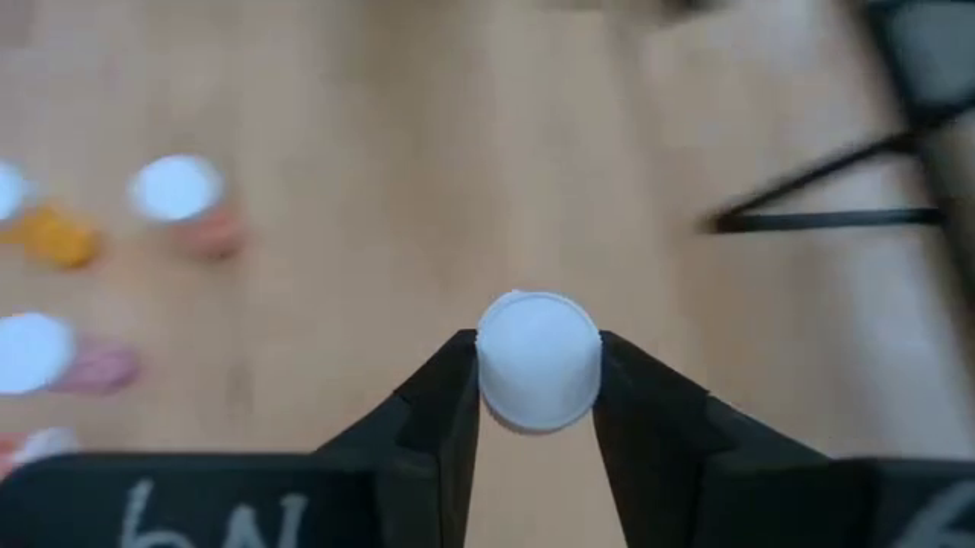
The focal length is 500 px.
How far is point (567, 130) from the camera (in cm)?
31.3
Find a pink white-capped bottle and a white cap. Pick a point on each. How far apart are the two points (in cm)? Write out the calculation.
Pink white-capped bottle: at (55, 360), depth ~ 16.2 cm
White cap: at (540, 343), depth ~ 9.5 cm
Difference across the image ~ 15.4 cm
Depth difference = 16.2 - 9.5 = 6.7 cm
Straight-line distance = sqrt(difference across the image**2 + depth difference**2) = sqrt(15.4**2 + 6.7**2) = 16.8 cm
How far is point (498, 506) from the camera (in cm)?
24.1
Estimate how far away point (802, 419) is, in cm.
30.1
